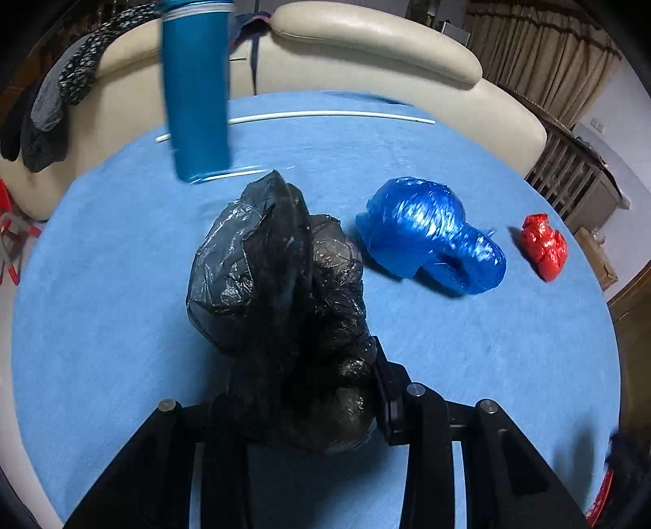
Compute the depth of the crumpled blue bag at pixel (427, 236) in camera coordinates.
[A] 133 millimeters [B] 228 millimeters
A
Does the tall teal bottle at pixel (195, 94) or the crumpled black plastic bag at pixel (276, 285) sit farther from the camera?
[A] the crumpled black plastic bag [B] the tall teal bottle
B
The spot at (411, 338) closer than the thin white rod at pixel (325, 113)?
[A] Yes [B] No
A
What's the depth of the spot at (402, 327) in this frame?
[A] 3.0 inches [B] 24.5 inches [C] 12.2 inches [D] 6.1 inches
D
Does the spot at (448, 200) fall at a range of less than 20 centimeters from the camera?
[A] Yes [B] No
A
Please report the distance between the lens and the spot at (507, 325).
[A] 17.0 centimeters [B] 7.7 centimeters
A
